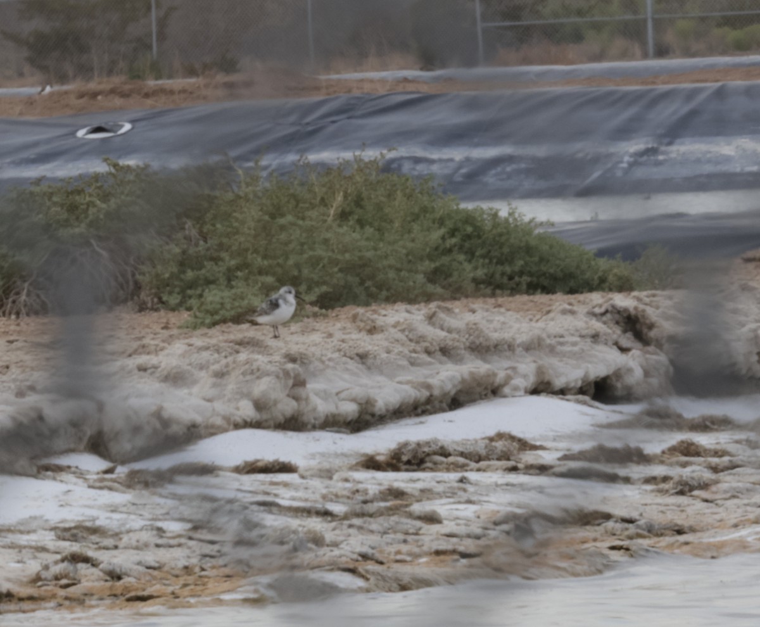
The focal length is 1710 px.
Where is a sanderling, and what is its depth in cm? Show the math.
Position in the image: (277, 309)
Edge pixels: (257, 323), (295, 292)
Apparent size = √((295 - 257)² + (323 - 292)²) = 49 px
Real size ≈ 14.0 cm
Depth = focal length × real size / apparent size = 1710 × 14.0 / 49 = 488.6 cm
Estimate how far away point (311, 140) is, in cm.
665.5
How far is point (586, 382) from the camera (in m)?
4.942
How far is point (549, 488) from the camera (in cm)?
182.0
